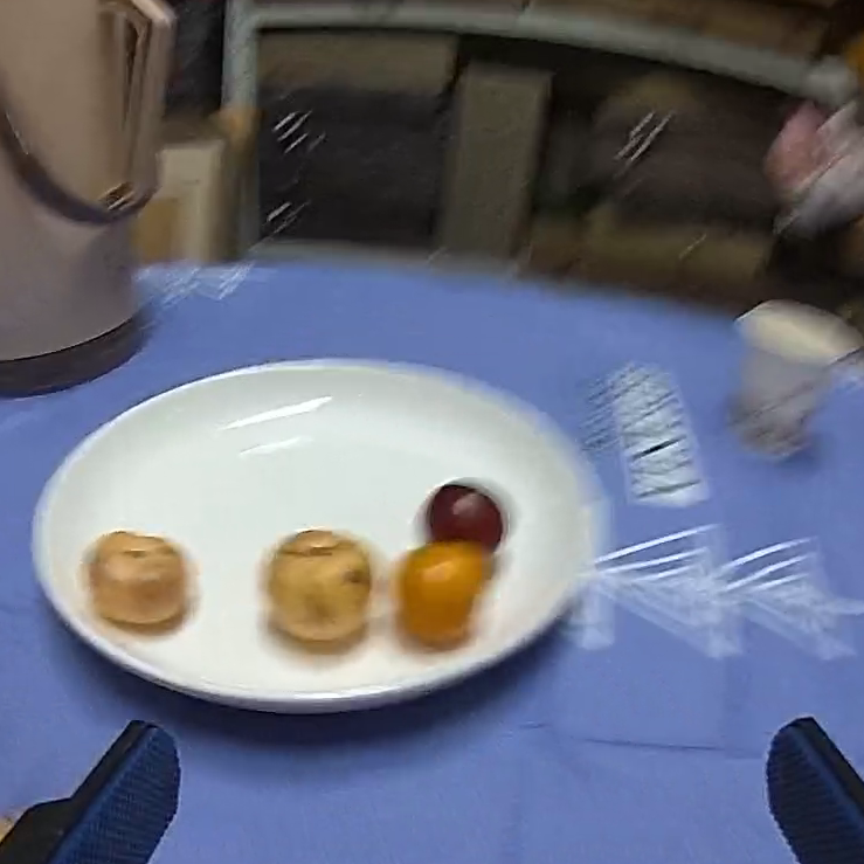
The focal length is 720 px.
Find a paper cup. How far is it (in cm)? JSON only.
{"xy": [789, 345], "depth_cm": 41.0}
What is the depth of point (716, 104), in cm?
114.5
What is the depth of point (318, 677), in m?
0.270
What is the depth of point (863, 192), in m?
1.056
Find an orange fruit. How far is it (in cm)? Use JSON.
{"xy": [439, 576], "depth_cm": 27.4}
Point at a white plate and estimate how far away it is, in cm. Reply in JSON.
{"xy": [237, 461], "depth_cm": 38.5}
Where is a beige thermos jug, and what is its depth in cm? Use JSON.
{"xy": [49, 49], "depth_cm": 32.4}
